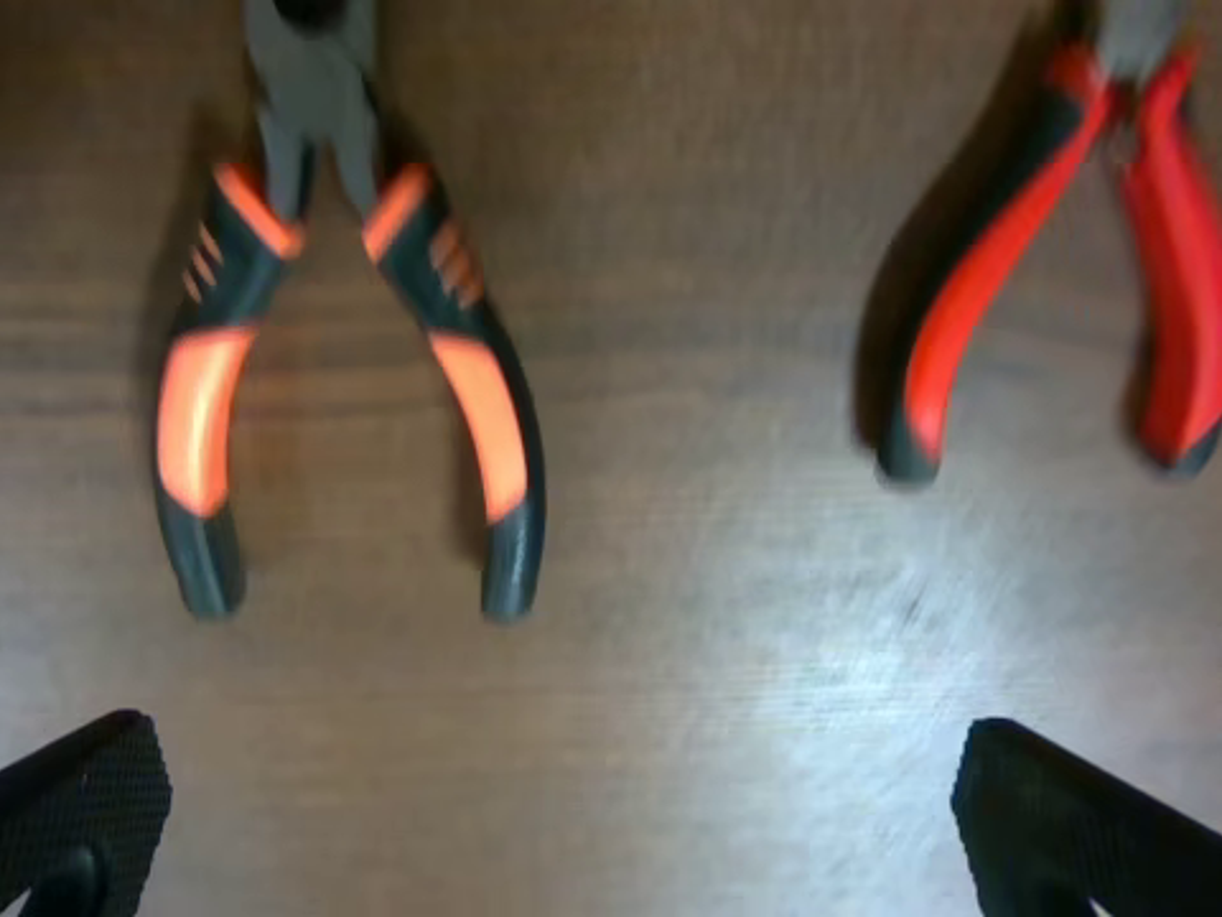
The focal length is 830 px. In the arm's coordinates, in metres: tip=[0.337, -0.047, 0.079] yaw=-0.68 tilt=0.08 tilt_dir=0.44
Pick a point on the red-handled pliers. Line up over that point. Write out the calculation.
Red-handled pliers: at (1121, 75)
Going straight down, the gripper lands at: (546, 499)
Error right in the picture ≈ 0.100 m
Error up in the picture ≈ 0.078 m
Picture right, in the arm's axes = (cos(yaw), sin(yaw)) = (cos(-0.68), sin(-0.68)) = (0.778, -0.629)
Picture up, in the arm's axes = (-sin(yaw), cos(yaw)) = (0.629, 0.778)
Move = error right × picture right + error up × picture up = 0.100 × (0.778, -0.629) + 0.078 × (0.629, 0.778) = (0.127, -0.002) m
New position = tip + move = (0.337, -0.047) + (0.127, -0.002) = (0.464, -0.049) m
Length of the move = √(0.127² + (-0.002)²) = 0.127 m
Lined up before the move (within 0.02 m)? 0.127 ≥ 0.02, so no
